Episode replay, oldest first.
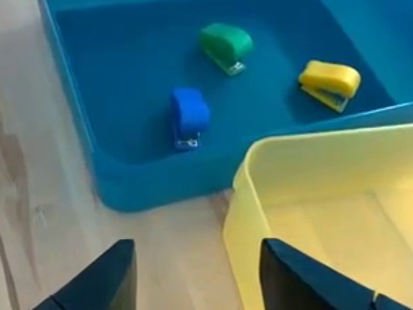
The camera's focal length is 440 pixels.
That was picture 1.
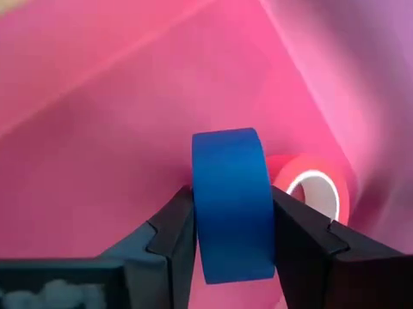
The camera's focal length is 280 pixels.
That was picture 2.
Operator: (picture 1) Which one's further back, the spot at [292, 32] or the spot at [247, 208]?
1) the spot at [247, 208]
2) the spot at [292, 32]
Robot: 2
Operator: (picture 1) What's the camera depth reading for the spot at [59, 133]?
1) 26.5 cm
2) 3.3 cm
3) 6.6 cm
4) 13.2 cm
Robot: 1
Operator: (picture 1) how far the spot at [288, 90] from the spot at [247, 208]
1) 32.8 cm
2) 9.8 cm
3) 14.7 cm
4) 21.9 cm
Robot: 3
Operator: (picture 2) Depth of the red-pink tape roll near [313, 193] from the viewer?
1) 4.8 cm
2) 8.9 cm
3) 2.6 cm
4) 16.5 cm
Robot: 4
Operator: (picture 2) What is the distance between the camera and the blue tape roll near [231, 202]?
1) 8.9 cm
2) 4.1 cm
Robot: 1
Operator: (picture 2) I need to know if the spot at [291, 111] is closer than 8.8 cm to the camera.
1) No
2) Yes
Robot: 1
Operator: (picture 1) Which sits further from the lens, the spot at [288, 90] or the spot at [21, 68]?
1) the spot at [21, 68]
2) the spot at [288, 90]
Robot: 2
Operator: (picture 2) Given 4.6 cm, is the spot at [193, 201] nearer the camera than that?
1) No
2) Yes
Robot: 1
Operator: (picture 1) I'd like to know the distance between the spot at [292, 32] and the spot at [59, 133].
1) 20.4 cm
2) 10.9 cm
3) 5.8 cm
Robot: 1
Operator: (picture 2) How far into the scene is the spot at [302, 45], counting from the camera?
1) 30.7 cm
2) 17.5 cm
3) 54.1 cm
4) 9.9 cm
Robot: 2
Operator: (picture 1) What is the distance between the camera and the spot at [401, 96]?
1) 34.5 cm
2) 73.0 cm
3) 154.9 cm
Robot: 1
